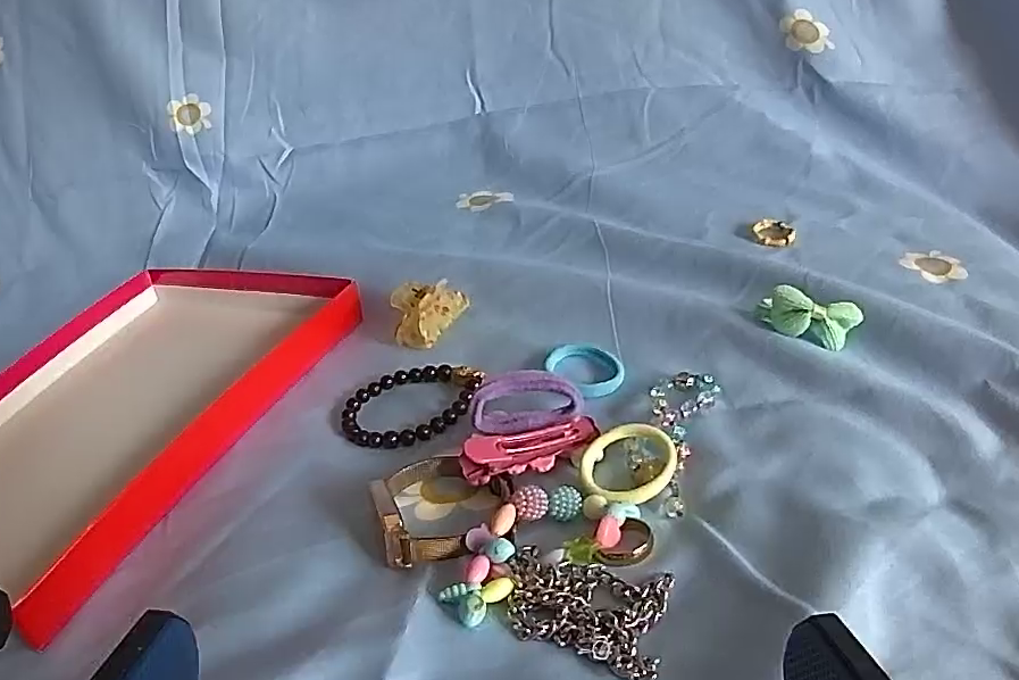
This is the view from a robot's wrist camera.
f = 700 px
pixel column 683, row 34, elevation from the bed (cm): 10.3
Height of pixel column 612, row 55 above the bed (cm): 8.7
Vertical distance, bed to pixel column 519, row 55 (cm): 9.3
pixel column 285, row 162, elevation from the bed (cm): 3.5
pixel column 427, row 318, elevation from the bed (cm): 0.0
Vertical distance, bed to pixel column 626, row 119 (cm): 3.8
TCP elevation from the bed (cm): 8.1
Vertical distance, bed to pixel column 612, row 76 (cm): 7.0
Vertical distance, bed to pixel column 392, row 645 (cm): 0.0
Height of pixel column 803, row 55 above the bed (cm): 8.9
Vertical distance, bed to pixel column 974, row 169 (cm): 1.8
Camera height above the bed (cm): 18.7
